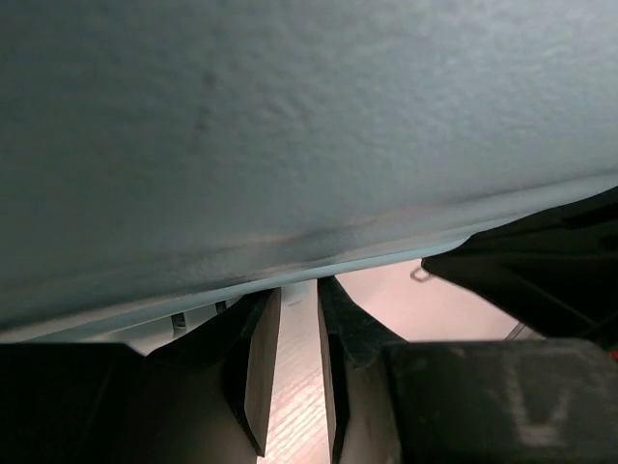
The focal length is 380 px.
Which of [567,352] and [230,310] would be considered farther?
[230,310]

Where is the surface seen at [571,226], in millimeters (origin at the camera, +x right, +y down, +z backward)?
(111, -5, -160)

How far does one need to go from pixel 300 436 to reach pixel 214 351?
0.202m

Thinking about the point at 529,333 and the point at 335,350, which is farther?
the point at 529,333

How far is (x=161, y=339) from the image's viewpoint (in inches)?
7.79

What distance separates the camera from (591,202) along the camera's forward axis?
0.161m

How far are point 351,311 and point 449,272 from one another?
0.113 meters

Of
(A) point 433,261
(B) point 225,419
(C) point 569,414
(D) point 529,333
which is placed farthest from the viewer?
(D) point 529,333

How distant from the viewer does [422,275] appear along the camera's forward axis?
325mm

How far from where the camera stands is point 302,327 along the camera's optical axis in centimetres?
26.5

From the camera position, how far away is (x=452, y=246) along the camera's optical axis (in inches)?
7.40

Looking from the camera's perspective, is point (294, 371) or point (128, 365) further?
point (294, 371)

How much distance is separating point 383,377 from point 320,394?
0.239 m

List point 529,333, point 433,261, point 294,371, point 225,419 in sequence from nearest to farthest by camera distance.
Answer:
point 225,419 < point 433,261 < point 294,371 < point 529,333

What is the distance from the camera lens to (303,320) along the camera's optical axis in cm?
26.6

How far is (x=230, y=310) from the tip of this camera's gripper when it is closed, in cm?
5.2

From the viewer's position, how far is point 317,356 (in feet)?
0.865

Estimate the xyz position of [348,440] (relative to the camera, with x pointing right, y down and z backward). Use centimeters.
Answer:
(0.7, 3.7, -6.8)

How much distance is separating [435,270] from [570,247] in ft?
0.199

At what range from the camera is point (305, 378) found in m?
0.256

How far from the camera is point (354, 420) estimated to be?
59 mm

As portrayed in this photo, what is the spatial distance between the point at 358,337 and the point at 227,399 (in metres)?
0.031

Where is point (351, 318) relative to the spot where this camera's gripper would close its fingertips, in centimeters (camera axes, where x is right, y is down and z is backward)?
(1.6, 0.4, 5.5)

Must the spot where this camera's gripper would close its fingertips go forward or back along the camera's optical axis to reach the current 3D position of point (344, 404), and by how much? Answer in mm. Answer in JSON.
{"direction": "back", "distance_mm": 98}

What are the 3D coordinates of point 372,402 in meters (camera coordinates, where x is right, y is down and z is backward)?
(0.007, 0.020, -0.045)

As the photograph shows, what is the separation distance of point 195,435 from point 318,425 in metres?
0.218
